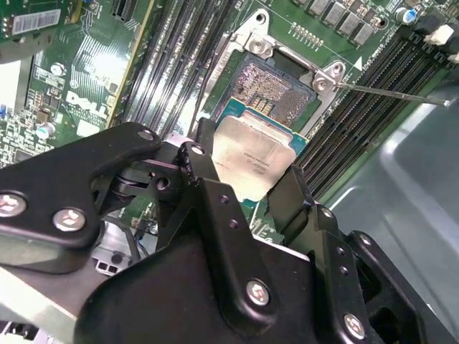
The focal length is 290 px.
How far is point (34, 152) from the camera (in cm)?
20.4
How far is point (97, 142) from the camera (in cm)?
9.1
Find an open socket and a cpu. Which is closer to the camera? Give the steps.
Open socket: pixel (272, 85), depth ≈ 17.4 cm
Cpu: pixel (254, 153), depth ≈ 14.7 cm
Comparison: 14.7 < 17.4
Answer: cpu
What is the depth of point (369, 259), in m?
0.106
